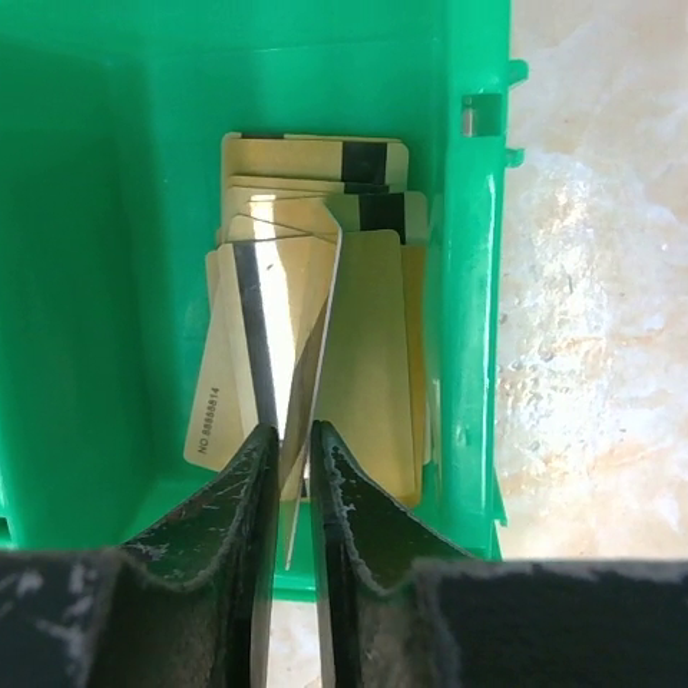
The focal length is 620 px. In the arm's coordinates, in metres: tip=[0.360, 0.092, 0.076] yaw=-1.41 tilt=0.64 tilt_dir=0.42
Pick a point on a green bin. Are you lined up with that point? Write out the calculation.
Green bin: at (68, 103)
Going straight down, the gripper lands at: (312, 401)
Gap right in the picture ~ -0.068 m
Gap up in the picture ~ 0.079 m
Picture right, in the arm's axes = (cos(yaw), sin(yaw)) = (cos(-1.41), sin(-1.41)) = (0.160, -0.987)
Picture up, in the arm's axes = (-sin(yaw), cos(yaw)) = (0.987, 0.160)
Move = gap right * picture right + gap up * picture up = -0.068 * (0.160, -0.987) + 0.079 * (0.987, 0.160) = (0.067, 0.080) m
New position = tip + move = (0.360, 0.092) + (0.067, 0.080) = (0.427, 0.172) m
Length of the move = sqrt(0.067**2 + 0.080**2) = 0.104 m
Lined up (within 0.02 m)? 0.104 >= 0.02, so no
